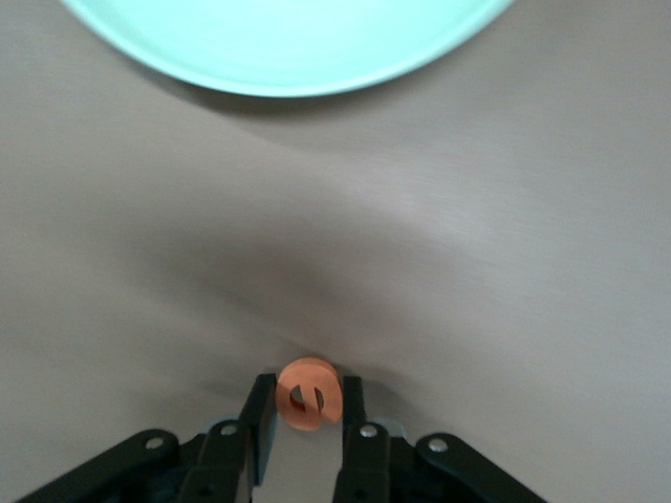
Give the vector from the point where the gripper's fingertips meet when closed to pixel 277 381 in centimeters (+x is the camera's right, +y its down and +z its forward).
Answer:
(-1.4, -0.7, 0.1)

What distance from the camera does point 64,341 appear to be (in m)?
0.172

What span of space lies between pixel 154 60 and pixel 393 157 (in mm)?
93

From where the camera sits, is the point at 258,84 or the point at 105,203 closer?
the point at 258,84

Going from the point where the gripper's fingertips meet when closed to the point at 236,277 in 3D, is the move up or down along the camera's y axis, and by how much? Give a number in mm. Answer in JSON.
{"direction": "up", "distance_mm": 50}

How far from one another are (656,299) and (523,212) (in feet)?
0.209

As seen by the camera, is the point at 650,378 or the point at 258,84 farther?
the point at 650,378

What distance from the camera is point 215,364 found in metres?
0.170

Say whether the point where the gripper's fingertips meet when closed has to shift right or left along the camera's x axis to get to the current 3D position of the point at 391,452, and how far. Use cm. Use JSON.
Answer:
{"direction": "right", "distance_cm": 2.6}

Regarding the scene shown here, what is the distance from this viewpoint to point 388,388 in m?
0.167

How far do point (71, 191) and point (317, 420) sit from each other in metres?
0.137

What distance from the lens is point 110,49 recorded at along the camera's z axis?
0.532ft

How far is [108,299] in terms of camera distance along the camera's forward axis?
17.0 centimetres

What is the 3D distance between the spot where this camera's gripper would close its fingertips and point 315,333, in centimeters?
2.7

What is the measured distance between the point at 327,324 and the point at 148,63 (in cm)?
11.6

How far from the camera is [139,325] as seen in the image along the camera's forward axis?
0.170 meters

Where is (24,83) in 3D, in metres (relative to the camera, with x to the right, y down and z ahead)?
(-0.128, -0.070, 0.165)

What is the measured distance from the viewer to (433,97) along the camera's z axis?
158mm

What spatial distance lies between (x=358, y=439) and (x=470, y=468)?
0.031 metres

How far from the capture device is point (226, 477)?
0.092 metres

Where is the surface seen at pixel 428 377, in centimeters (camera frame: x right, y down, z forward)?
(3.7, 5.1, 16.6)

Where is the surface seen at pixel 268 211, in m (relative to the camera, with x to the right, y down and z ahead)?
(-0.028, -0.017, 0.164)

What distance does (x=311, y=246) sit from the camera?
0.540ft

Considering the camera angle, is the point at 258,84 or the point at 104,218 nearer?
the point at 258,84

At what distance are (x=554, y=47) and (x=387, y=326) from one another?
127mm
